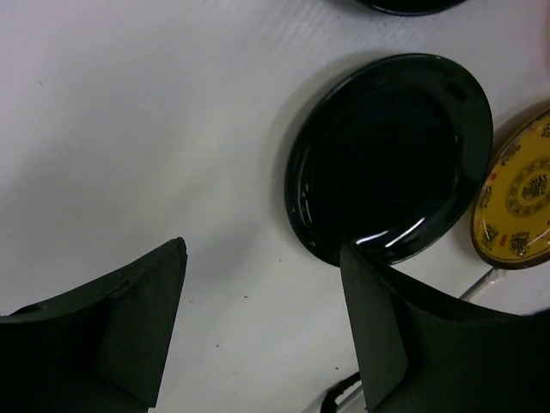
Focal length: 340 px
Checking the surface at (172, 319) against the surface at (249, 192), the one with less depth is the surface at (172, 319).
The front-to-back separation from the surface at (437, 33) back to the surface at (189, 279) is 0.037 metres.
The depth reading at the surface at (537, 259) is 0.314 metres.
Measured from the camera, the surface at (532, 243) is 0.309 metres away.
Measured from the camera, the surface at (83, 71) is 0.166 metres away.
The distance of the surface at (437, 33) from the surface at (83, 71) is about 0.201 metres.
